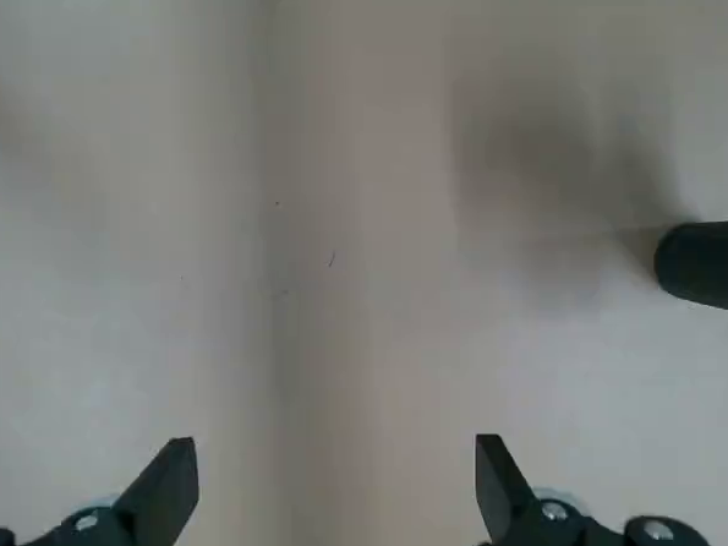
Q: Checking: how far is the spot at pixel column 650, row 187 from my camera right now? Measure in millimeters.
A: 573 millimeters
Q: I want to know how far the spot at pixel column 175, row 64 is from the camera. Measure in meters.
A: 0.580 meters
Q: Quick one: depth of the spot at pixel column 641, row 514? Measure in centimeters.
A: 60.6 centimeters
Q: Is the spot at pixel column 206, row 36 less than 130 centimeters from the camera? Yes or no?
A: yes
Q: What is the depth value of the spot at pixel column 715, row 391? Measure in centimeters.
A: 59.1 centimeters
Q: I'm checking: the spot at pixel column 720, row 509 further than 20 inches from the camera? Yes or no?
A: yes
